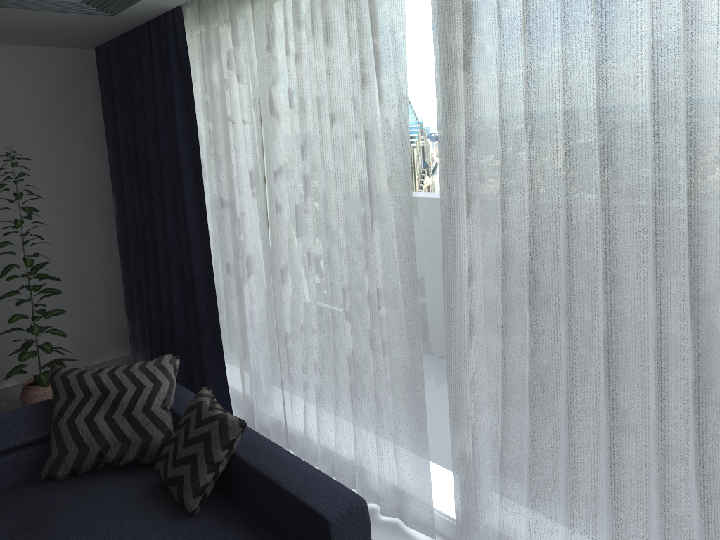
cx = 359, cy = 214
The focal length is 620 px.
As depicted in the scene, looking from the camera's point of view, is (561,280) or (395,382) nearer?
(561,280)

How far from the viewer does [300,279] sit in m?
3.12

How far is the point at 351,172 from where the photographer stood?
9.03 ft

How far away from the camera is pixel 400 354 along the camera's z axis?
104 inches

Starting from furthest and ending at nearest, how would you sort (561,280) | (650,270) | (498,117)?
(498,117)
(561,280)
(650,270)

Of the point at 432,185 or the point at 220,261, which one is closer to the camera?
the point at 432,185

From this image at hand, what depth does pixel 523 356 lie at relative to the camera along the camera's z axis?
6.95 ft

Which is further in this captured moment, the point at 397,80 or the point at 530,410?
the point at 397,80

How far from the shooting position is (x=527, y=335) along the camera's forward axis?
201 cm

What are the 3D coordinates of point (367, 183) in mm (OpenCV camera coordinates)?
(32, -132, 2667)

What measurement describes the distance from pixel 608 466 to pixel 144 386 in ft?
6.57

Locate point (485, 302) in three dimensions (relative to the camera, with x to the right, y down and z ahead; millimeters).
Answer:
(436, 306, 2156)

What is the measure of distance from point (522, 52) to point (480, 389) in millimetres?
1162

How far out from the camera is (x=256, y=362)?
3.62 m

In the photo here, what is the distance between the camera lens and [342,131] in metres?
2.72

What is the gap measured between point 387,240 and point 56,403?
5.49ft

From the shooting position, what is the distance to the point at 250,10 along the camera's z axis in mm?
3217

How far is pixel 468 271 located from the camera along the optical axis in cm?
213

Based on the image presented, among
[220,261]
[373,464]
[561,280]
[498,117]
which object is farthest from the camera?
[220,261]

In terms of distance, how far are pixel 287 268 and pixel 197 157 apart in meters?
1.03

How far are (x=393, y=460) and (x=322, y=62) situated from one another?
1.82 metres

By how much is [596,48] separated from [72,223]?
13.8 feet

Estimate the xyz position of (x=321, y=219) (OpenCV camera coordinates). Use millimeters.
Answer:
(-183, 25, 2969)
